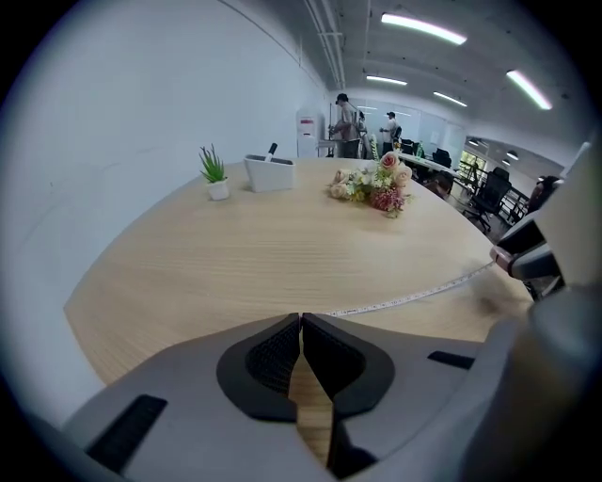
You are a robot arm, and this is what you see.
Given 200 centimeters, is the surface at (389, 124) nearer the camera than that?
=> no
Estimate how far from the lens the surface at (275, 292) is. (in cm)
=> 14.4
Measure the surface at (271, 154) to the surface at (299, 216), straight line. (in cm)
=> 23.9
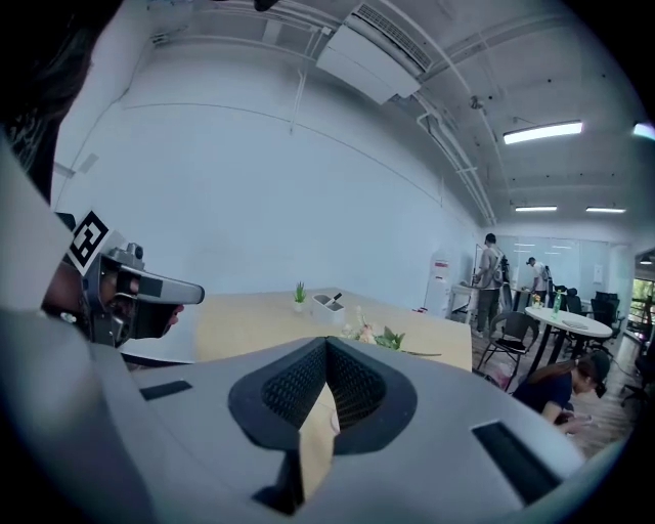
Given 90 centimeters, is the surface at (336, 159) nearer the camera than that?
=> no
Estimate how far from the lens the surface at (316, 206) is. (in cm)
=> 125.7
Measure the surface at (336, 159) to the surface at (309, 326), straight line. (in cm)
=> 145.1
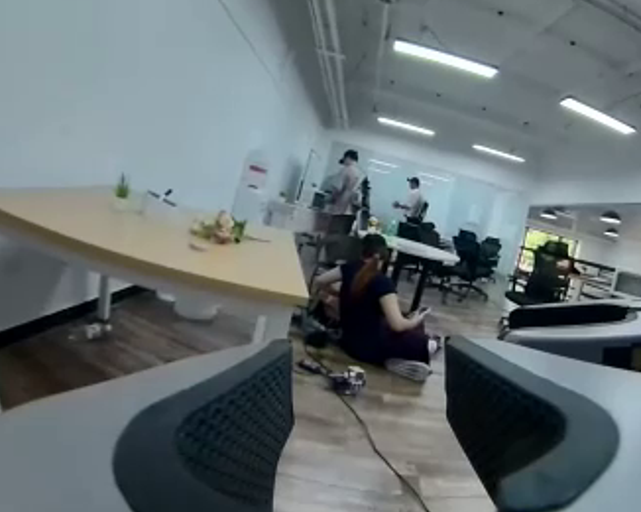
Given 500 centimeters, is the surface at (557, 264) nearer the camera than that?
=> yes
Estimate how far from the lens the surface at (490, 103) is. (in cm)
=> 461.4
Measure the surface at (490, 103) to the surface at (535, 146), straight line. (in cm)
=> 131.7
